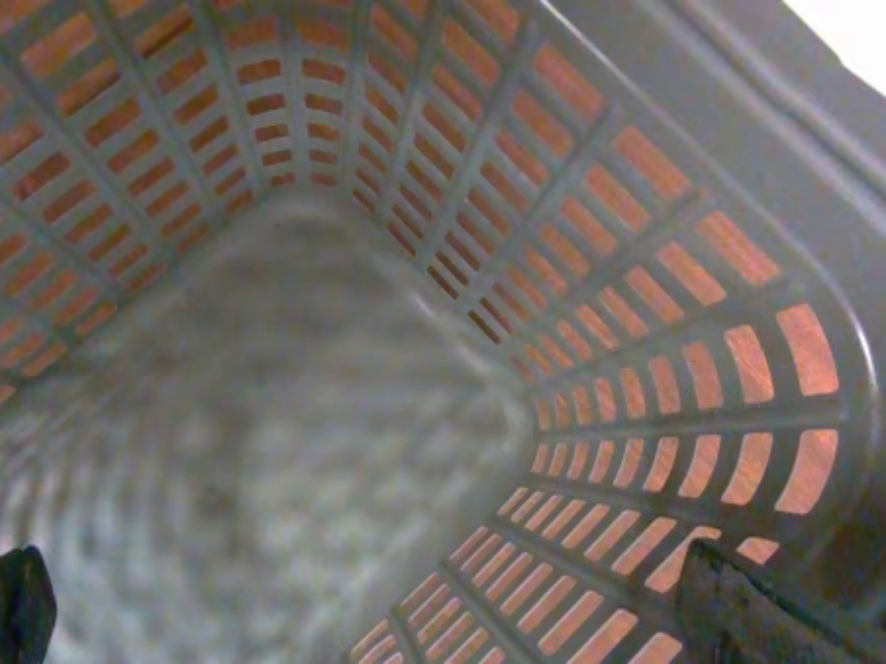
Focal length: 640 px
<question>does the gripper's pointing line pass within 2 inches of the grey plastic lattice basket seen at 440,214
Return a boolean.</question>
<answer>True</answer>
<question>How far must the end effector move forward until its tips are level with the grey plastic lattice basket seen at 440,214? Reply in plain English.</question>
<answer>The remaining forward travel before the fingers are even with the grey plastic lattice basket seen at 440,214 is 9.8 inches.</answer>
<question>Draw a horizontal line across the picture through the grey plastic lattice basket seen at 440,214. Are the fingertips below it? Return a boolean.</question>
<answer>True.</answer>
